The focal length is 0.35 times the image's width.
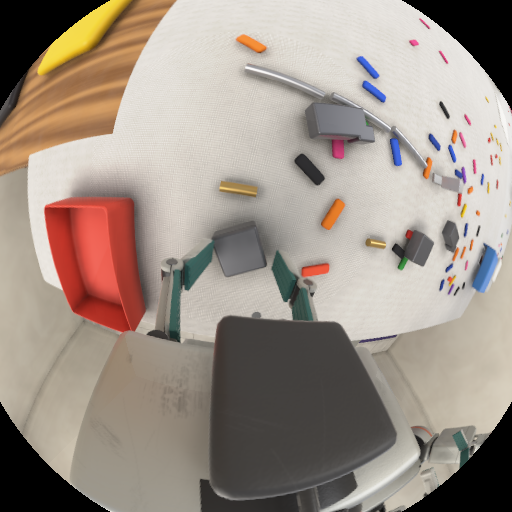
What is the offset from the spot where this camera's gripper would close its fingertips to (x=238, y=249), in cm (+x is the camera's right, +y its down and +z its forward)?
(-0.3, -1.2, 0.9)

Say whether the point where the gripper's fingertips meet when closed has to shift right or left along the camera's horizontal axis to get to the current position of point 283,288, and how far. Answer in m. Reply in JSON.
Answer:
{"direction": "right", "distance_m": 0.038}

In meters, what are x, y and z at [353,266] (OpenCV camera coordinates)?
(0.143, 0.015, 0.233)

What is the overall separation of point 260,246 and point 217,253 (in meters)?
0.045

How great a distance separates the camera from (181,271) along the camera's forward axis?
0.389 feet

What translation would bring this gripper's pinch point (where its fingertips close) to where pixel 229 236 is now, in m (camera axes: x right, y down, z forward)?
(-0.012, -0.025, 0.002)

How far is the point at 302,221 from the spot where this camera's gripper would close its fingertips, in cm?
8.7

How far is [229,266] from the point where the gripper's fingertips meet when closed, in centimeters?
2.2

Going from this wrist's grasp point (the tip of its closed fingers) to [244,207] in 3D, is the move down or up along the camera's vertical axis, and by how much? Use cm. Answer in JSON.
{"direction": "up", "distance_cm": 5.8}

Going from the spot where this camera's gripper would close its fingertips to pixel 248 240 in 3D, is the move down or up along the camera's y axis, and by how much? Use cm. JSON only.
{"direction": "up", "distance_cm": 2.1}

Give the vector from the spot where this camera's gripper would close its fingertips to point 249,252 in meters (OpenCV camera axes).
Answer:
(0.008, -0.009, 0.011)

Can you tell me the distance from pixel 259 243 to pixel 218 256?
1.77 inches

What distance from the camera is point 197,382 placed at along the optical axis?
36 mm

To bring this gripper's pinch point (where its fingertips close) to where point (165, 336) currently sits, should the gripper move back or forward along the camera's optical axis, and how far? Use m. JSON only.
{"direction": "back", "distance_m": 0.121}

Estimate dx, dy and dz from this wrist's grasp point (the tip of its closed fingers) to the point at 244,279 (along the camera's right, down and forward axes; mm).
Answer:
(0, 25, 55)

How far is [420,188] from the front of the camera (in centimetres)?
18.5

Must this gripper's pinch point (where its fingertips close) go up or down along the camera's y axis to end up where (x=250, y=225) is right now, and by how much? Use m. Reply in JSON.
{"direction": "up", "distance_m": 0.036}

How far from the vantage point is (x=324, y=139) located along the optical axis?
160mm

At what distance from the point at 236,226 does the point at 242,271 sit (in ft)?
0.161

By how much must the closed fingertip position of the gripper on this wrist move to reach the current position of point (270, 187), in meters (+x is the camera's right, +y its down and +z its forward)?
(0.030, -0.079, 0.009)
